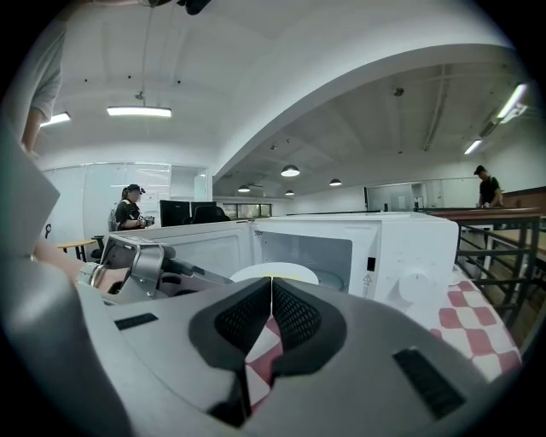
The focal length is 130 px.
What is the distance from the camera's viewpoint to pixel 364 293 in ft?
0.55

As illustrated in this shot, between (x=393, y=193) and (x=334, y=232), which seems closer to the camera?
(x=334, y=232)

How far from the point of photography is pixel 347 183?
5.15 metres

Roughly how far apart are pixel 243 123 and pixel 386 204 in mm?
5866

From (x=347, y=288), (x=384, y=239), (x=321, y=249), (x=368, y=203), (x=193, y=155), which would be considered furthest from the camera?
(x=368, y=203)

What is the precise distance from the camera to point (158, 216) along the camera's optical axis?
2.32 m

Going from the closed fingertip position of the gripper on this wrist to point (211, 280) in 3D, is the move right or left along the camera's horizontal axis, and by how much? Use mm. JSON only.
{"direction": "left", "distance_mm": 74}

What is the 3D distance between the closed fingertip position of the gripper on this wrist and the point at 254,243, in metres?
0.29

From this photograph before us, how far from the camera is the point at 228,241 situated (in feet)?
1.12

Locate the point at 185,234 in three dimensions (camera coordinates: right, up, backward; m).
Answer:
(-0.209, -0.041, -0.267)

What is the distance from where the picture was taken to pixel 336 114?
8.013ft

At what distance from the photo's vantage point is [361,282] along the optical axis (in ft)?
0.56

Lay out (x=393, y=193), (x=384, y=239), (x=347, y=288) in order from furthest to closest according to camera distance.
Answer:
(x=393, y=193) > (x=347, y=288) > (x=384, y=239)

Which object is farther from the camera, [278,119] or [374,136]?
[374,136]

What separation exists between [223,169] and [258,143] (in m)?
1.32

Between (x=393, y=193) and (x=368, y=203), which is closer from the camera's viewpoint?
(x=393, y=193)

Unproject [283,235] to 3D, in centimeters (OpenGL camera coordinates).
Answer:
(3.6, -7.5, -50.0)

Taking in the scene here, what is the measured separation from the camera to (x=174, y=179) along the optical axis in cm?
264.5

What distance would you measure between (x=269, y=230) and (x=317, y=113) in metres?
3.41

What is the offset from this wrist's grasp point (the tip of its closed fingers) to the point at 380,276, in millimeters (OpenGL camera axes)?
(150, -28, -28)

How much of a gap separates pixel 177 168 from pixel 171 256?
3.58 meters

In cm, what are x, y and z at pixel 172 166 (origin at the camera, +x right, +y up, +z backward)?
(-245.3, 122.7, -250.9)

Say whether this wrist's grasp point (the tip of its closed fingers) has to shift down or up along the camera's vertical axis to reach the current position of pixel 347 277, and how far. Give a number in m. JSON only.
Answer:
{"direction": "down", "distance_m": 0.141}

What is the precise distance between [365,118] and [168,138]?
4969 mm

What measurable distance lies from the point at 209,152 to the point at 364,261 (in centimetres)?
384.7

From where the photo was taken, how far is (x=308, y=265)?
498 mm

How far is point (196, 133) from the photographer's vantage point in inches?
108.28
